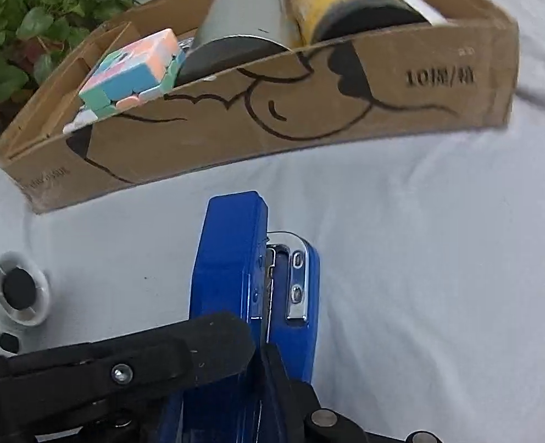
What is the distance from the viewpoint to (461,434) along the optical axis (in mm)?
113

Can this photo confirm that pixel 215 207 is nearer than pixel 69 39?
Yes

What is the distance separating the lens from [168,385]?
0.074 m

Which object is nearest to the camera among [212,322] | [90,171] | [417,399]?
[212,322]

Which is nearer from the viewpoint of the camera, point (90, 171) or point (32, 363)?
point (32, 363)

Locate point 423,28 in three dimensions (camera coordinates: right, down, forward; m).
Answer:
(0.090, -0.112, 0.157)

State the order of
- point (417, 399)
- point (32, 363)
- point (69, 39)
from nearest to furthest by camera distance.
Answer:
point (32, 363) < point (417, 399) < point (69, 39)

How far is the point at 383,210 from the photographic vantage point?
0.630 feet

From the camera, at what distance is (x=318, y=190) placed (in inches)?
8.36

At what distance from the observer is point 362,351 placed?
0.150m

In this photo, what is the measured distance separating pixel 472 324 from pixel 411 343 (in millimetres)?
34

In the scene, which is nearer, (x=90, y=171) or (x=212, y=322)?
(x=212, y=322)

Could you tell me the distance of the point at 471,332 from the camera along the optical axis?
13.9cm

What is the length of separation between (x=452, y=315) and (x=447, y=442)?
0.062m

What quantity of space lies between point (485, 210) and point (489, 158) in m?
0.046

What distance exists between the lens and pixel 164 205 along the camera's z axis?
0.795 ft

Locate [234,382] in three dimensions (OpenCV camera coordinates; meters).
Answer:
(-0.012, 0.054, 0.104)

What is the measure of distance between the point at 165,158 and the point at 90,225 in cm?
9.1

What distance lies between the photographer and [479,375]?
12.6cm

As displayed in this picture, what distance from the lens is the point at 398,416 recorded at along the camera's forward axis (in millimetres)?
127

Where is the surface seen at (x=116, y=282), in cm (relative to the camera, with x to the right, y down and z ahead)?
(-10.8, 4.1, 21.3)

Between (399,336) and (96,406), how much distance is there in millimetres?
136

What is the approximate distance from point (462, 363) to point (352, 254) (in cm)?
8.3
